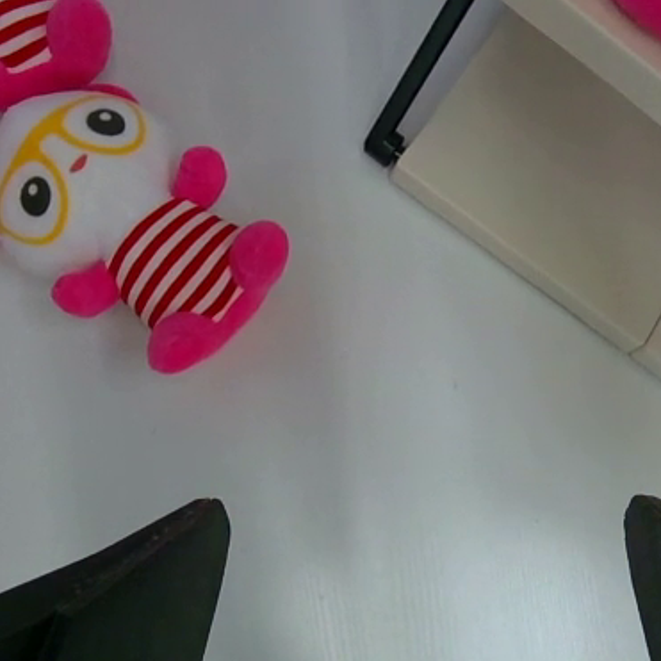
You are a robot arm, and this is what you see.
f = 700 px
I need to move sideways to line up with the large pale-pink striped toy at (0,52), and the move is 10.2 inches to the left.
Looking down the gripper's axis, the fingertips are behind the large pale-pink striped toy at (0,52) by 14.2 inches.
